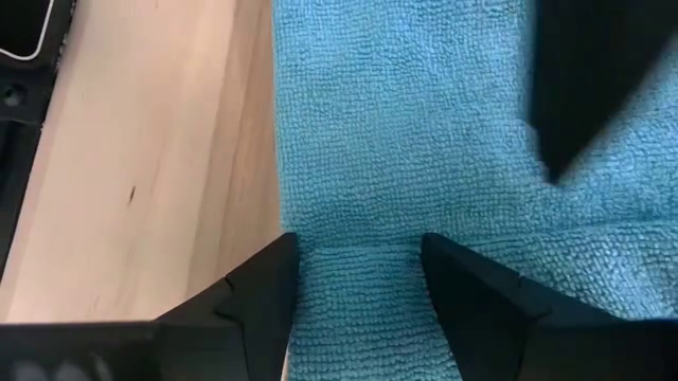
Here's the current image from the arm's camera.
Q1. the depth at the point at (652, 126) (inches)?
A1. about 4.4 in

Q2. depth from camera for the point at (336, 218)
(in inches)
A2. about 4.4 in

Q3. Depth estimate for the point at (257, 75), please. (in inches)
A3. about 4.9 in

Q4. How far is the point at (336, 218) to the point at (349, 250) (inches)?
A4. about 0.4 in

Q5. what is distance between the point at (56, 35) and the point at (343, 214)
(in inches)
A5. about 5.1 in

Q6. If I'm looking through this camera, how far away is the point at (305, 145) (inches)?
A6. about 4.6 in

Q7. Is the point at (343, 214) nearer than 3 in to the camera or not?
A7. no

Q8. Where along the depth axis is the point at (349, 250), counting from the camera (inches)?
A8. about 4.3 in

